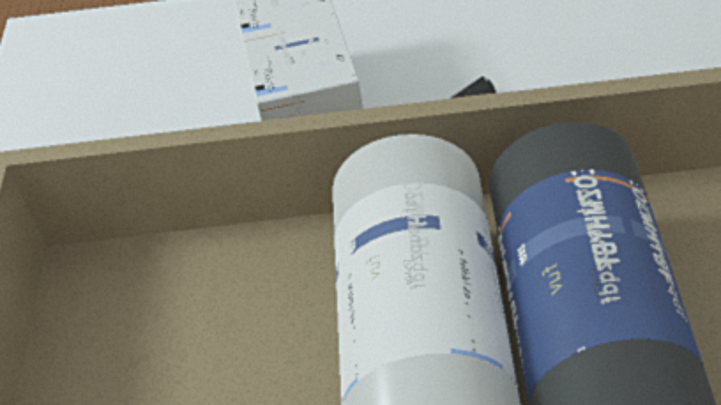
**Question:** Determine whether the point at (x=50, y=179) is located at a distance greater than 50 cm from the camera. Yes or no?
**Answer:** Yes.

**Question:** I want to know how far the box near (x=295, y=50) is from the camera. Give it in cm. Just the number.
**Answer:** 70.1

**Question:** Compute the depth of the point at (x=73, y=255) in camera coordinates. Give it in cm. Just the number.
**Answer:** 69.3

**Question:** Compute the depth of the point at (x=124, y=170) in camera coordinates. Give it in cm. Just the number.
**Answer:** 65.8

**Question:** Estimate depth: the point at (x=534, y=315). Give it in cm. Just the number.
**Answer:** 52.5

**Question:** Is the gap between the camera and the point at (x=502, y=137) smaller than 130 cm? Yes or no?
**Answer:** Yes.

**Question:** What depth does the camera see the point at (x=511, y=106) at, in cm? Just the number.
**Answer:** 63.5

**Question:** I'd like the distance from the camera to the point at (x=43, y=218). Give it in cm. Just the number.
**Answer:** 68.4

